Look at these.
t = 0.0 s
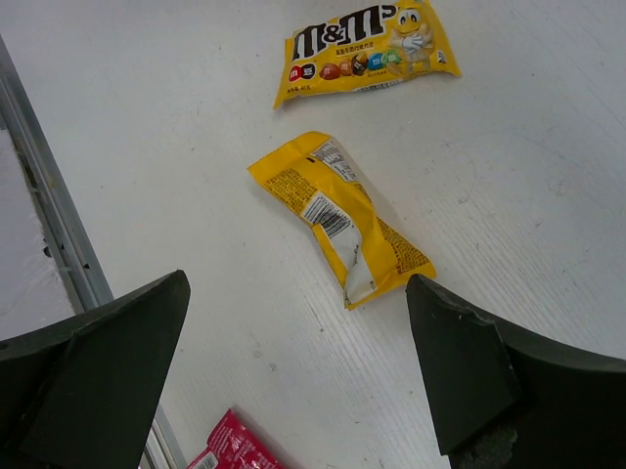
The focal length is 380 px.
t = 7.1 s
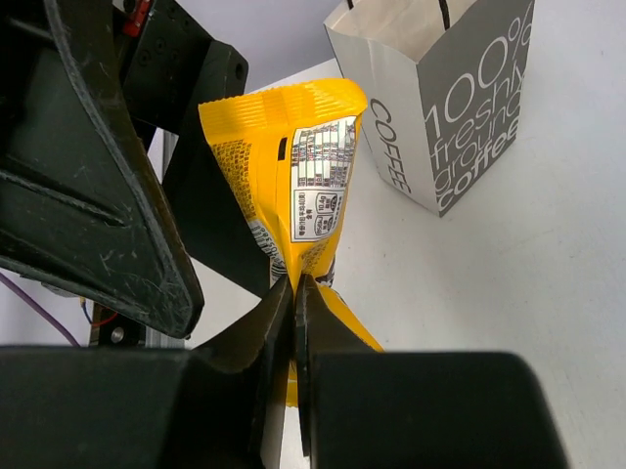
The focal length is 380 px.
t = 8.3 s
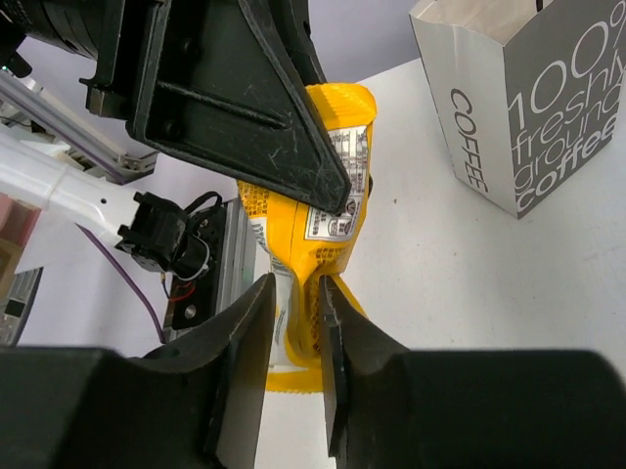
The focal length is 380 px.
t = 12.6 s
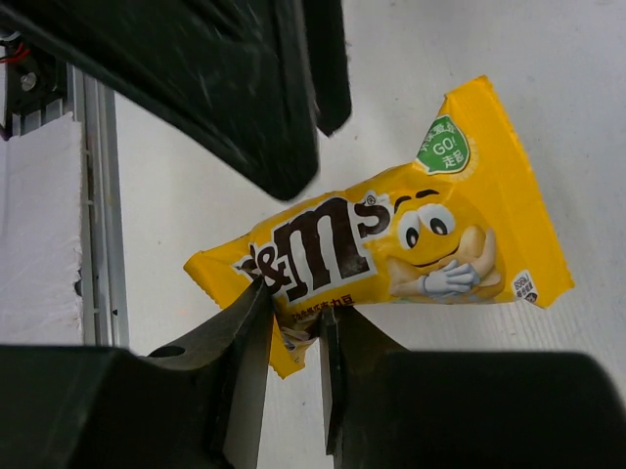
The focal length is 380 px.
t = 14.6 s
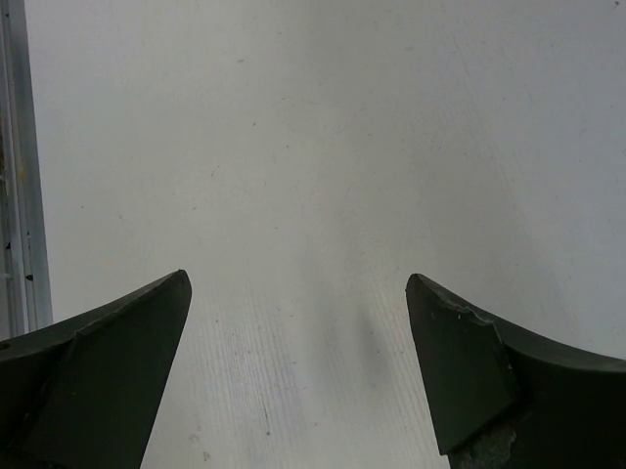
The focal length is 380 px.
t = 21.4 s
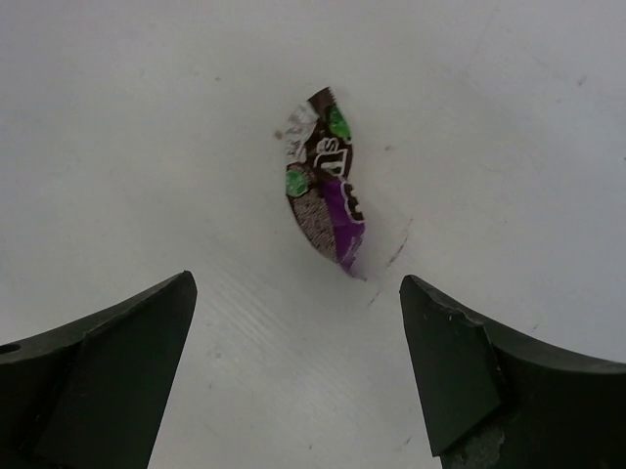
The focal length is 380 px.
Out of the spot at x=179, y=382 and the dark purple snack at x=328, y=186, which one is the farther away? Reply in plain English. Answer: Of the spot at x=179, y=382 and the dark purple snack at x=328, y=186, the more distant from the viewpoint is the spot at x=179, y=382.
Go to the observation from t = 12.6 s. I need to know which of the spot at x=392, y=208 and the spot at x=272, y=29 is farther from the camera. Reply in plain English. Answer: Between the spot at x=392, y=208 and the spot at x=272, y=29, the greater distance from the camera belongs to the spot at x=392, y=208.
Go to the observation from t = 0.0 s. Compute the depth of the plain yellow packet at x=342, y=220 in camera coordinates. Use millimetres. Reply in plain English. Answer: Looking through the camera, the plain yellow packet at x=342, y=220 is about 254mm away.
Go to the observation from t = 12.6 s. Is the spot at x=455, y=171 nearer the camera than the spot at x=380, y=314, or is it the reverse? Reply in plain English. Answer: Comparing the spot at x=455, y=171 and the spot at x=380, y=314, the smaller distance from the camera belongs to the spot at x=455, y=171.
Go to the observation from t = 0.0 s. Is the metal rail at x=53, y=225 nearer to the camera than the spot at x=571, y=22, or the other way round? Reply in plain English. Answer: Measured from the camera, the closer of the spot at x=571, y=22 and the metal rail at x=53, y=225 is the spot at x=571, y=22.
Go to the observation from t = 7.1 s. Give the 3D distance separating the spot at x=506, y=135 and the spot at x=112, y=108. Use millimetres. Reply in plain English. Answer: A string stretched from the spot at x=506, y=135 to the spot at x=112, y=108 would measure 404mm.
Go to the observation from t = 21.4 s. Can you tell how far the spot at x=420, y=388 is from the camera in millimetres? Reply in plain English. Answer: The depth of the spot at x=420, y=388 is 126mm.
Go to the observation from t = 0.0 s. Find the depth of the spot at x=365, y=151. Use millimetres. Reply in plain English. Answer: The estimated depth of the spot at x=365, y=151 from the camera is 277mm.
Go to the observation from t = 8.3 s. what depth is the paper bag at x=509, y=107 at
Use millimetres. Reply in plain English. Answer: The camera sees the paper bag at x=509, y=107 at a depth of 275mm.
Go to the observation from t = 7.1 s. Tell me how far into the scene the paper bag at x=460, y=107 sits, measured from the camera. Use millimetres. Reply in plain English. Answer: The image puts the paper bag at x=460, y=107 at a depth of 306mm.
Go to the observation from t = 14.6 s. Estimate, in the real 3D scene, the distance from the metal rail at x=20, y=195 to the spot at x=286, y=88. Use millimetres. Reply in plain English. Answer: Going straight from the metal rail at x=20, y=195 to the spot at x=286, y=88 covers 260mm.
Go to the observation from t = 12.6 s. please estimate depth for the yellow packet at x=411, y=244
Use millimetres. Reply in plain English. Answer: The camera depth at the yellow packet at x=411, y=244 is 98mm.
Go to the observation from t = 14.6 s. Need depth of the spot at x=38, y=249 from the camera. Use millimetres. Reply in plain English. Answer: The camera sees the spot at x=38, y=249 at a depth of 330mm.
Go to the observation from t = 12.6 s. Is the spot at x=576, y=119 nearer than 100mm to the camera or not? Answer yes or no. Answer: no
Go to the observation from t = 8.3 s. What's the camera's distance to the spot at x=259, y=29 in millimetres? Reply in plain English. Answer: By my estimate, the spot at x=259, y=29 is 130mm from the camera.
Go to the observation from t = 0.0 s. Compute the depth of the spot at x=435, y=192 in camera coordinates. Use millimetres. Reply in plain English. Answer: The camera is separated from the spot at x=435, y=192 by 259mm.
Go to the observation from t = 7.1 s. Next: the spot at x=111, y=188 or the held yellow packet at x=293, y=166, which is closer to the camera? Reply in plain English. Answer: Out of the spot at x=111, y=188 and the held yellow packet at x=293, y=166, closest to the camera is the spot at x=111, y=188.
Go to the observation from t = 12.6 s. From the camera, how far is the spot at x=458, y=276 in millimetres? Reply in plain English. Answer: The depth of the spot at x=458, y=276 is 99mm.
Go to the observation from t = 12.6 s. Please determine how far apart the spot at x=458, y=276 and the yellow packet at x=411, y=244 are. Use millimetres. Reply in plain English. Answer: The straight-line distance between the spot at x=458, y=276 and the yellow packet at x=411, y=244 is 15mm.
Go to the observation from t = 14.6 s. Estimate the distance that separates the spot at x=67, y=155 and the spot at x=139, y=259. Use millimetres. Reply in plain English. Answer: The spot at x=139, y=259 lies at a distance from the spot at x=67, y=155 of about 126mm.
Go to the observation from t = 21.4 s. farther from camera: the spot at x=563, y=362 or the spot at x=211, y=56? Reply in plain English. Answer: Between the spot at x=563, y=362 and the spot at x=211, y=56, the one lying at greater depth is the spot at x=211, y=56.
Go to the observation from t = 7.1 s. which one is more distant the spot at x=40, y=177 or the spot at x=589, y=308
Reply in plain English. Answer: For the spot at x=40, y=177 versus the spot at x=589, y=308, the deeper object is the spot at x=589, y=308.
